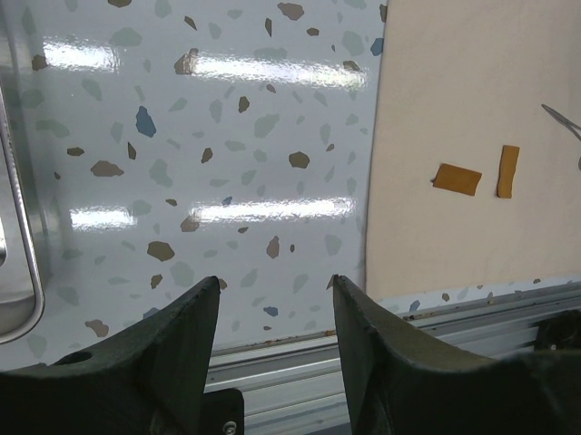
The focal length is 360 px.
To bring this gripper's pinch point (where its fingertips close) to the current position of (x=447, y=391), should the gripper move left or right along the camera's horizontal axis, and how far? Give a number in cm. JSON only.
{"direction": "right", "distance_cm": 2.8}

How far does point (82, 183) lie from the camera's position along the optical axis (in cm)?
25.1

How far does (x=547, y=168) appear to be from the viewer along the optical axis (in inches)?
15.79

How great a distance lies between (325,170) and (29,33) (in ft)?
0.741

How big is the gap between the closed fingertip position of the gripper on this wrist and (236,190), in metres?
0.156

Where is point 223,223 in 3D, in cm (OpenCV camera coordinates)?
(-6.0, 0.2, 29.4)

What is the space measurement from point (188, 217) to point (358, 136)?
16.1 cm

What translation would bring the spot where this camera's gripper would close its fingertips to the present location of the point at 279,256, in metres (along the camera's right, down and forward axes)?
(-0.007, 0.008, 0.171)

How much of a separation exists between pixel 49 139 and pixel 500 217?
432mm

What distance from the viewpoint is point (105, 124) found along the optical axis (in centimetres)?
24.6

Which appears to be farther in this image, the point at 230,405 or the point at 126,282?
the point at 230,405

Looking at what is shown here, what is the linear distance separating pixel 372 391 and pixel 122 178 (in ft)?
0.791

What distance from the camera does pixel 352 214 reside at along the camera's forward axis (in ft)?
1.091

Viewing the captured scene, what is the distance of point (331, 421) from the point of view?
39.3 centimetres

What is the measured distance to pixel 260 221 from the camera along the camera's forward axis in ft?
1.000

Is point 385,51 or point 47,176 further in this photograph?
point 385,51

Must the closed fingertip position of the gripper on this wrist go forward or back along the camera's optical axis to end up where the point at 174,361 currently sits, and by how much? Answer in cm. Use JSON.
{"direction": "back", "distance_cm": 6.1}

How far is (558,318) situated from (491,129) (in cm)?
30.7

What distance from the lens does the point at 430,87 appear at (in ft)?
1.059

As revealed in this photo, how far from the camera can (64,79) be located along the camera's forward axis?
9.10 inches

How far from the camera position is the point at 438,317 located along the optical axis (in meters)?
0.411

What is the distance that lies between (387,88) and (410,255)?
0.168 metres

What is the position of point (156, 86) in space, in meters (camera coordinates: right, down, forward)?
(-0.100, -0.096, 0.251)

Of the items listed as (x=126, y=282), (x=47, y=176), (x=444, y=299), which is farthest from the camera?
(x=444, y=299)

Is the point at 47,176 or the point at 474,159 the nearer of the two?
the point at 47,176

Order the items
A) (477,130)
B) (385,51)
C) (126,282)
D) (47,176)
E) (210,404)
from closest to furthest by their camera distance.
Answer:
(47,176) → (126,282) → (385,51) → (210,404) → (477,130)

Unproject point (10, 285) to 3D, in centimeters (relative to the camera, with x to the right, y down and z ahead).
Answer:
(-20.3, 4.7, 24.9)
